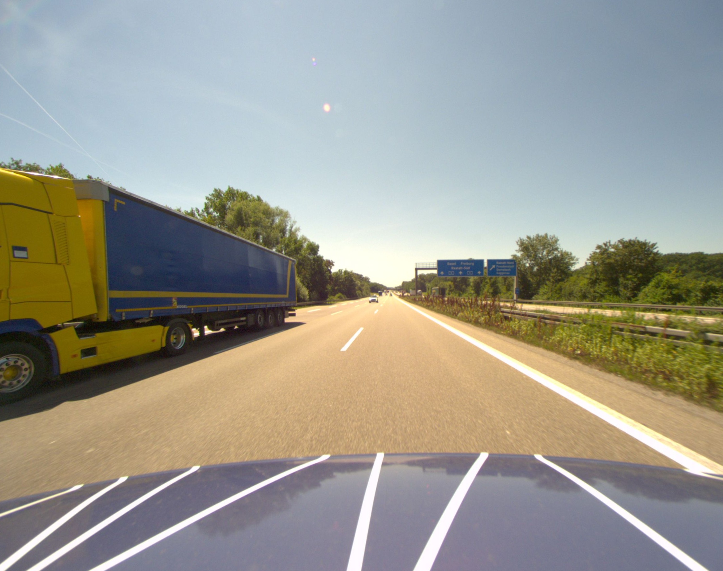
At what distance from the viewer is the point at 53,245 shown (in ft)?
19.7

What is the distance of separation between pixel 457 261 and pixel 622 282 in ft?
98.9

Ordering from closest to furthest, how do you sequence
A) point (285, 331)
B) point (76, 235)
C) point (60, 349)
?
point (60, 349) < point (76, 235) < point (285, 331)

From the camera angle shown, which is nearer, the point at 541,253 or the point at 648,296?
the point at 648,296

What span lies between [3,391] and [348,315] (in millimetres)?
20778

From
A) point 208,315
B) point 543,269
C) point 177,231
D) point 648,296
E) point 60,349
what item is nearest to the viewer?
point 60,349

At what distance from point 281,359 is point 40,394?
14.7 ft

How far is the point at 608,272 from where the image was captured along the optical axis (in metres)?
37.1

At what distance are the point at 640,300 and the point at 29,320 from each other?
4432 cm

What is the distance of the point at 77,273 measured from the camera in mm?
6407

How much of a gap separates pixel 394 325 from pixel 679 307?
26638 millimetres

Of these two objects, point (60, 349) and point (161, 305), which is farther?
point (161, 305)

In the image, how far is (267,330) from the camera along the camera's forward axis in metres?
16.0

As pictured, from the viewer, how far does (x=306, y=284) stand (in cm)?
6194

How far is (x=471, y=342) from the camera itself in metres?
9.60

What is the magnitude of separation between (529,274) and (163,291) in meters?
64.5

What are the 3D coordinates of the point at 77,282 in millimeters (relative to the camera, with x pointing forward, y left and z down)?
(6393, 5493, -35)

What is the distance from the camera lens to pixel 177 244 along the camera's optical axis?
30.2 feet

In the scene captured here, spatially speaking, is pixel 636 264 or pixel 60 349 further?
pixel 636 264

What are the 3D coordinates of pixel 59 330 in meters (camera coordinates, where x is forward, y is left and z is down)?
(6.00, 5.50, 0.84)

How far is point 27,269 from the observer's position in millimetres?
5589

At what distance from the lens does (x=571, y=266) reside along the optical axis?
54045 mm

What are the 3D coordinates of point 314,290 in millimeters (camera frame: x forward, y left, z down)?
(62143, 9066, 1175)
